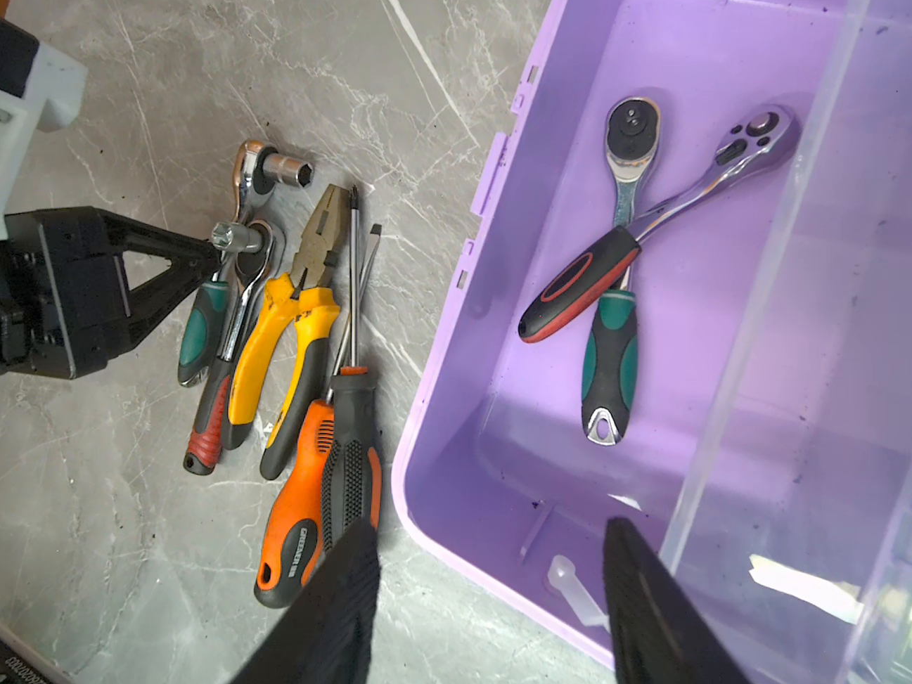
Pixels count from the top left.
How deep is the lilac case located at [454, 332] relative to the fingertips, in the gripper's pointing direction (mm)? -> 95 mm
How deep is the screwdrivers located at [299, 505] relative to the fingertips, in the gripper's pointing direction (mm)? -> 112 mm
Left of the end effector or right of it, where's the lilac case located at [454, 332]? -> left
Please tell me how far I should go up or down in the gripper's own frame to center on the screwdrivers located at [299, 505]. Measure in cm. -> 12.9 cm down
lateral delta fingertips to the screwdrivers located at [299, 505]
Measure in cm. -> 9.9 cm to the left
